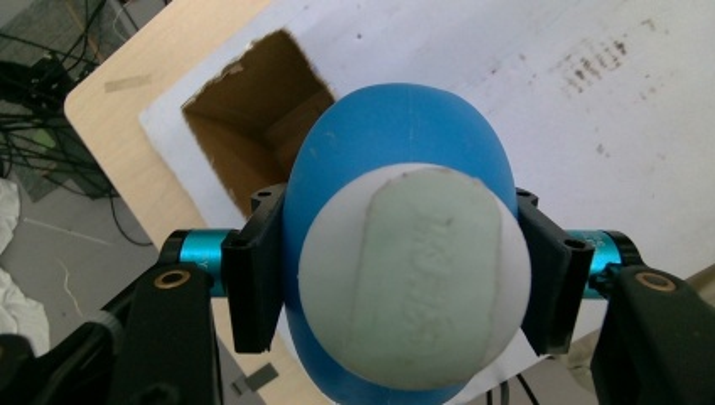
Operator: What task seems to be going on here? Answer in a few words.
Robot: Gripping and moving an object
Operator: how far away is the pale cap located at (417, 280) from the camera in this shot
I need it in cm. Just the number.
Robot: 6.1
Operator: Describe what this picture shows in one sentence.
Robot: A black gripper with teal parts holds a rounded blue object with a whitish end above a table covered in white paper, near an open cardboard box, with cables on the floor beside it.
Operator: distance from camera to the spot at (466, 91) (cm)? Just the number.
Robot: 39.3
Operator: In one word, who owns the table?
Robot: Unknown
